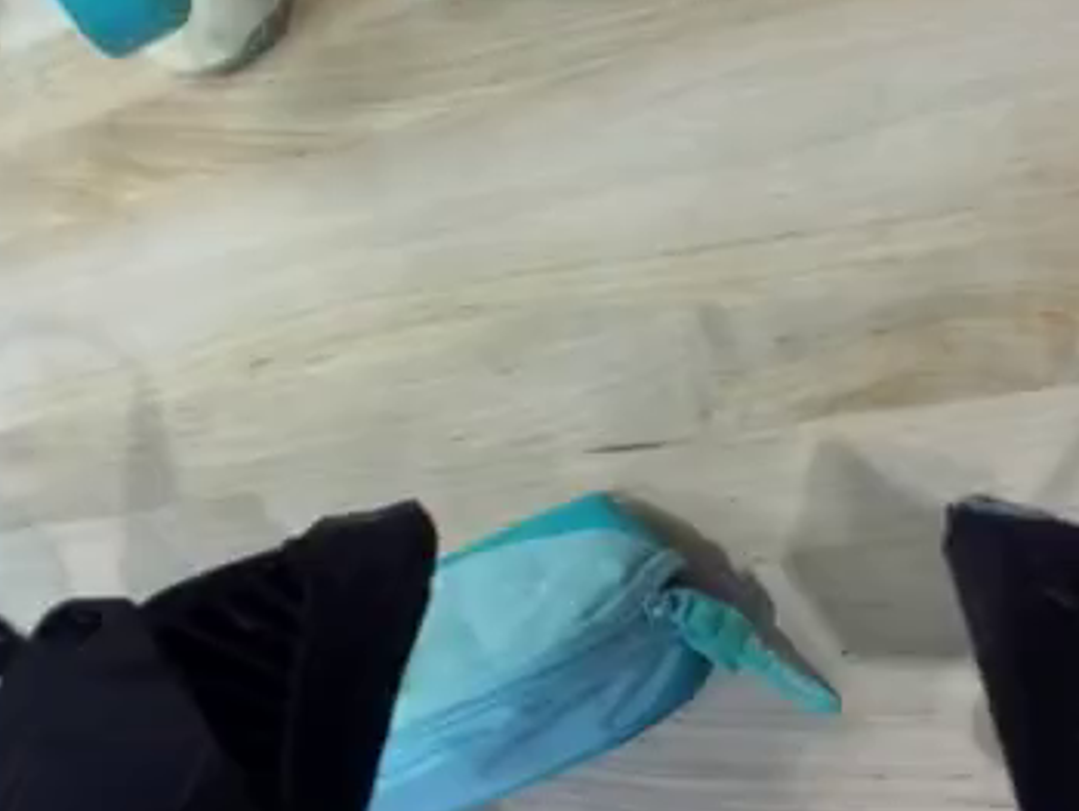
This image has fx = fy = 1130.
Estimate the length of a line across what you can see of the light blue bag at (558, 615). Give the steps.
True size ~ 8.2 cm
Edges: (531, 518), (597, 753)
Size in the image = sqrt((597 - 531)**2 + (753 - 518)**2) = 244 px
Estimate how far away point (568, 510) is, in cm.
38.4
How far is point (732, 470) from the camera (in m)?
0.380
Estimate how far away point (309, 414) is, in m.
0.457
